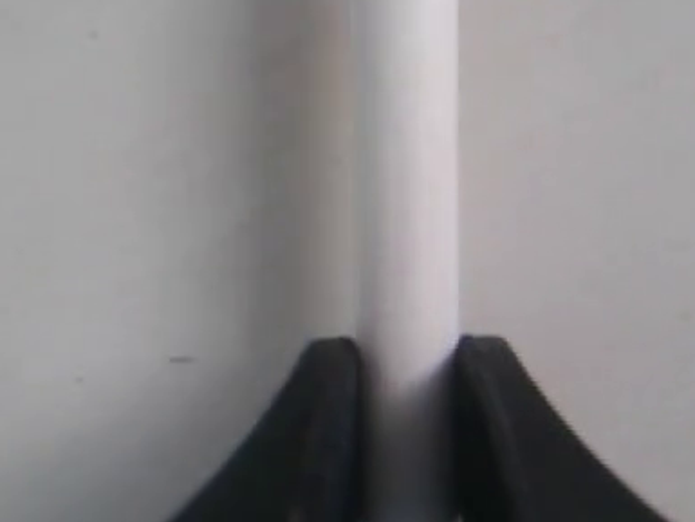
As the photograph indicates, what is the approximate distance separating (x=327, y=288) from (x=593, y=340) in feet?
0.14

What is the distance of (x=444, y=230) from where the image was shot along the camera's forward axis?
0.376 ft

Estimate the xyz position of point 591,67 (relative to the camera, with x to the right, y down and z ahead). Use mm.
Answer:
(36, -28, 126)

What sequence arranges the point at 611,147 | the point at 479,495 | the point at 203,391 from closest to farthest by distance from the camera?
the point at 479,495, the point at 611,147, the point at 203,391

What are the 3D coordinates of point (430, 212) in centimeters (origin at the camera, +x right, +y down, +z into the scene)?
(1.1, -0.6, 11.3)

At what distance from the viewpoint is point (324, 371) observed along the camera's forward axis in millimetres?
106

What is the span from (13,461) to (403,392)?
83 millimetres

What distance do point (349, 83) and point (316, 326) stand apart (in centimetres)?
3.9

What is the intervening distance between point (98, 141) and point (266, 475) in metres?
0.08

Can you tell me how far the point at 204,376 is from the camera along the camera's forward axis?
0.488 ft

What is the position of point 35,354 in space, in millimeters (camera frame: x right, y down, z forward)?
(-51, 15, 153)

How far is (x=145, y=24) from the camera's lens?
0.14 m

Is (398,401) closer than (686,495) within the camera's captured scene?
Yes

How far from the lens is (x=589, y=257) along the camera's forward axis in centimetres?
13.3

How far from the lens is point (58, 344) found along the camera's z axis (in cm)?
15.2

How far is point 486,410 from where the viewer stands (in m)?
0.10

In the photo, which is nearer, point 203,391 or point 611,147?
point 611,147

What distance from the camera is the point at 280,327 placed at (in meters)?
0.14

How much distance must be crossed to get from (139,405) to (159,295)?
1.9 centimetres

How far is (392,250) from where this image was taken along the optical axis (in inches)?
4.48

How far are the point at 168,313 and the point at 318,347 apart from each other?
1.64 inches

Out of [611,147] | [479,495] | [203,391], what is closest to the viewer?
[479,495]
